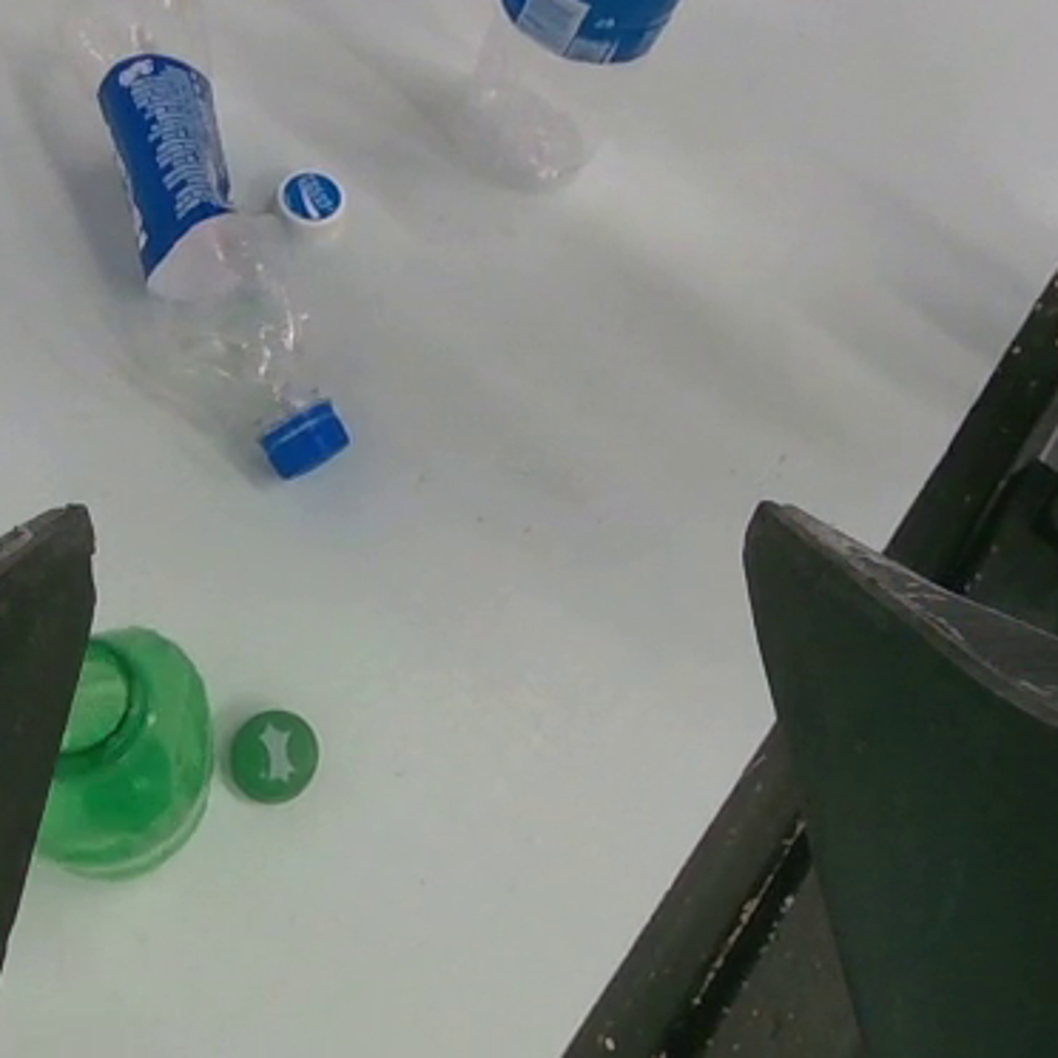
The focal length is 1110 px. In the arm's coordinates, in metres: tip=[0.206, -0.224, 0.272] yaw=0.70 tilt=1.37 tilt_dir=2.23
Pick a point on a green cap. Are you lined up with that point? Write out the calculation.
Green cap: at (274, 752)
Where the gripper would land if lowered straight down: (300, 807)
Gap right in the image: about -0.011 m
Gap up in the image: about 0.016 m
Image right, in the arm's axes = (cos(yaw), sin(yaw)) = (cos(0.70), sin(0.70)) = (0.765, 0.644)
Image up, in the arm's axes = (-sin(yaw), cos(yaw)) = (-0.644, 0.765)
Move = gap right * image right + gap up * image up = -0.011 * (0.765, 0.644) + 0.016 * (-0.644, 0.765) = (-0.019, 0.005) m
Goal = tip + move = (0.206, -0.224) + (-0.019, 0.005) = (0.187, -0.219) m
Distance to move = sqrt((-0.019)^2 + 0.005^2) = 0.01965 m
Lined up (within 0.02 m)? 0.01965 < 0.02, so yes
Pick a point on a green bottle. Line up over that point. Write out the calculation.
Green bottle: at (135, 757)
Where the gripper would land if lowered straight down: (300, 807)
Gap right in the image: about -0.045 m
Gap up in the image: about -0.009 m (measured in the arm's xy plane; from this camera angle, the point appears above the landing spot)
Image right, in the arm's axes = (cos(yaw), sin(yaw)) = (cos(0.70), sin(0.70)) = (0.765, 0.644)
Image up, in the arm's axes = (-sin(yaw), cos(yaw)) = (-0.644, 0.765)
Move = gap right * image right + gap up * image up = -0.045 * (0.765, 0.644) + (-0.009) * (-0.644, 0.765) = (-0.029, -0.036) m
Goal = tip + move = (0.206, -0.224) + (-0.029, -0.036) = (0.177, -0.260) m
Distance to move = sqrt((-0.029)^2 + (-0.036)^2) = 0.046 m
Lined up already (within 0.02 m)? 0.046 >= 0.02, so no
